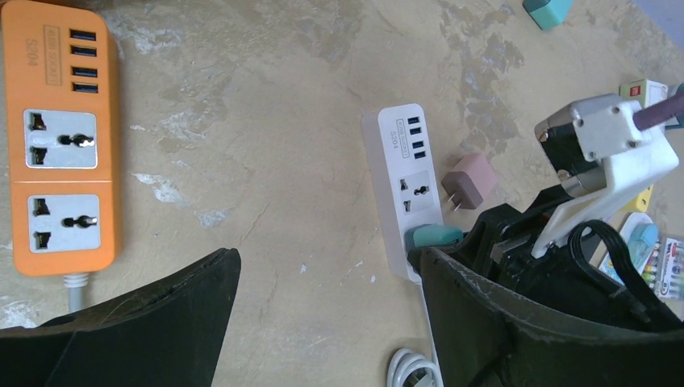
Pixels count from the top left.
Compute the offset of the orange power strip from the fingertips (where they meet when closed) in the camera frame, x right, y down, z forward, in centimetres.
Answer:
(-15.9, -11.4, 5.2)
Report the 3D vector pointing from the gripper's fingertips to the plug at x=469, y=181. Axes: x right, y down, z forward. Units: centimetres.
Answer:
(12.8, -4.0, 19.4)
